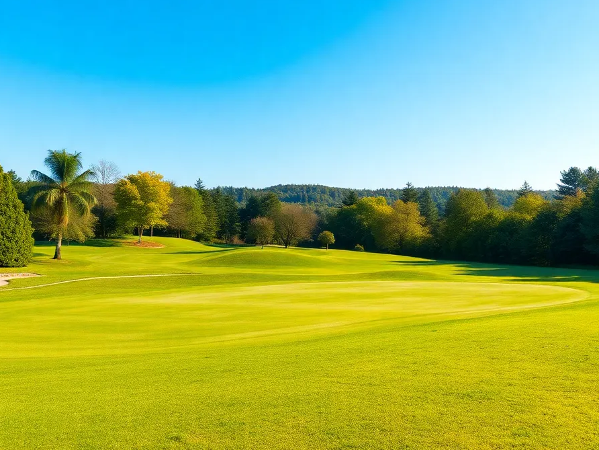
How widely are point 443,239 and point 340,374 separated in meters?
76.1

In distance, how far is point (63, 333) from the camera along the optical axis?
12.4 m

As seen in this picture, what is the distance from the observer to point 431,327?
10.4m

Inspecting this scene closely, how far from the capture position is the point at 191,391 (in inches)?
242

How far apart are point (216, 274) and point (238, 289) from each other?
9.06m

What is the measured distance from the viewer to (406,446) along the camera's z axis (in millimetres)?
4147

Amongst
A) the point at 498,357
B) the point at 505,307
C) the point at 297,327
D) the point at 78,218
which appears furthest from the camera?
the point at 78,218

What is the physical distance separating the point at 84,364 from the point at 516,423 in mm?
7276

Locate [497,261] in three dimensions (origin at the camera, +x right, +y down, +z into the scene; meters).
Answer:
(27.73, 5.13, 63.80)

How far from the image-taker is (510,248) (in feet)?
199

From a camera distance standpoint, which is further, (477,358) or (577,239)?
(577,239)

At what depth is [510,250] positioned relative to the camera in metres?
60.9

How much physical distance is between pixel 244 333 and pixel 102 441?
7.00 m

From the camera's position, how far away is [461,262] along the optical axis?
5586 centimetres

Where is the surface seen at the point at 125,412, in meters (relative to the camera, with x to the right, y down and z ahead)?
(-2.00, 2.15, 5.46)

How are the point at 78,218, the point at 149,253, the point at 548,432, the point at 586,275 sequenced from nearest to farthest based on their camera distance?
the point at 548,432 → the point at 586,275 → the point at 78,218 → the point at 149,253

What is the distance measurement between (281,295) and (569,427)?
16023 millimetres

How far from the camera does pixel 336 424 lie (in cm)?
470

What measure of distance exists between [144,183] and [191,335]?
6232 cm

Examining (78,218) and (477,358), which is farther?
(78,218)

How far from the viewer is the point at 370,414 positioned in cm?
495

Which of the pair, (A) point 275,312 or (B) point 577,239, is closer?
(A) point 275,312

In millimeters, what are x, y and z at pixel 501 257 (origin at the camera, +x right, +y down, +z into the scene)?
(28322, 4480, 63817)
